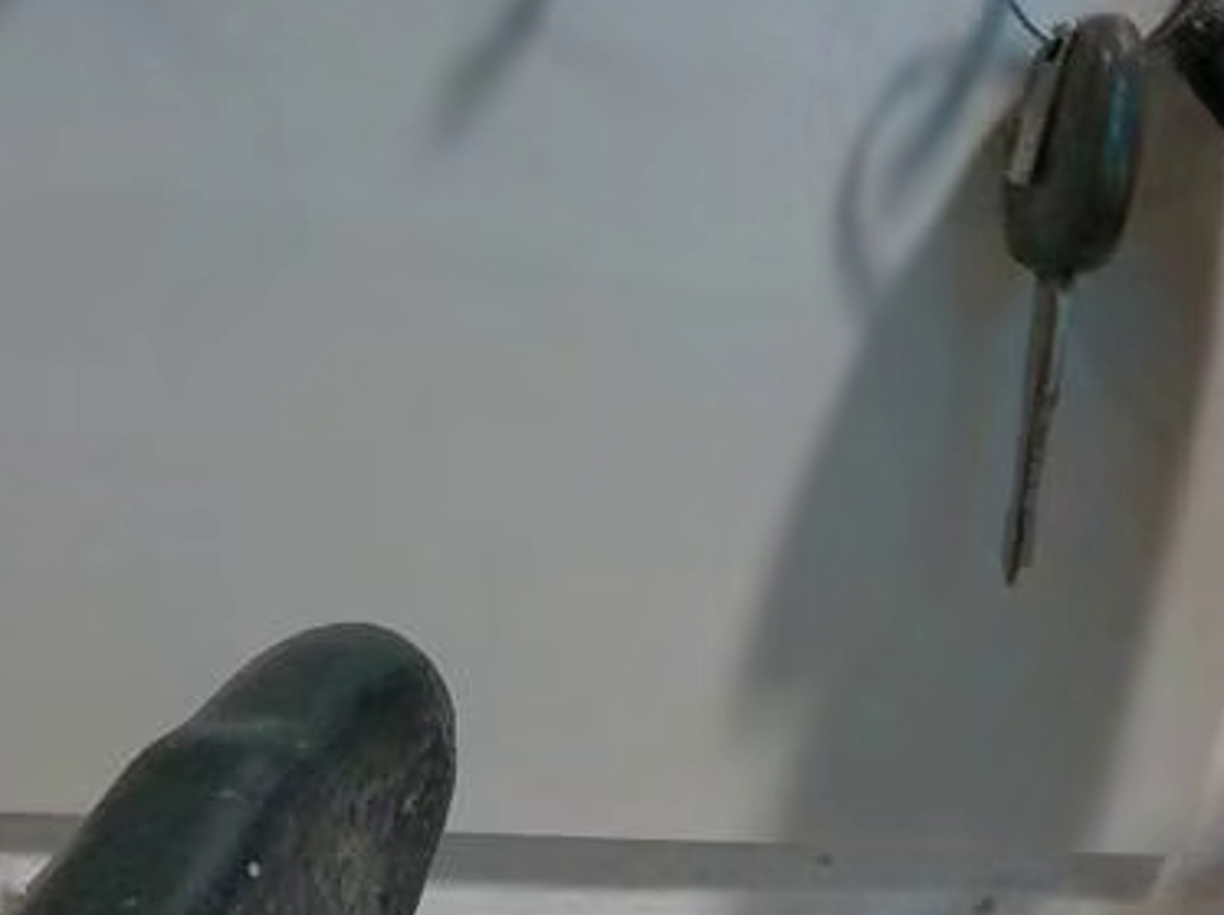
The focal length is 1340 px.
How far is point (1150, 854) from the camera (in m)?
0.254
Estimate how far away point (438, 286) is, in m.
0.192
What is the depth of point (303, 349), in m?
0.192
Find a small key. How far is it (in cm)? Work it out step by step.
Pixel: (1077, 113)
Edges: (1017, 580), (1092, 17)
Span in the image = sqrt((1092 - 1017)^2 + (580 - 17)^2) = 568 px
Real span: about 8.7 cm
Distance = focal length * real span / span in the image = 1340 * 8.7 / 568 = 20.5 cm
